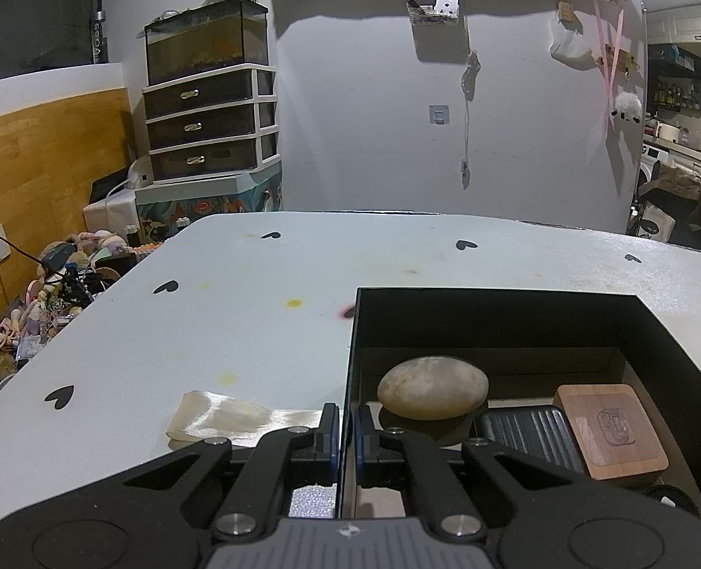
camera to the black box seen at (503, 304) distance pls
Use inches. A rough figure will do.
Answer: 9 in.
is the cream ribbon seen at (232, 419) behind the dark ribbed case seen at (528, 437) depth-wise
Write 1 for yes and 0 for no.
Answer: 1
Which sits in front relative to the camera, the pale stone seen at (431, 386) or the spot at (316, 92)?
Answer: The pale stone seen at (431, 386).
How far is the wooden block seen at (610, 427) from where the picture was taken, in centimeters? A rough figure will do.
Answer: 17 cm.
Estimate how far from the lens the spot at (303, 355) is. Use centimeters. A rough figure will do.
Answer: 28 cm.
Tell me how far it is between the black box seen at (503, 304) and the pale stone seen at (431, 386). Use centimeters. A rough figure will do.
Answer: 7 cm.
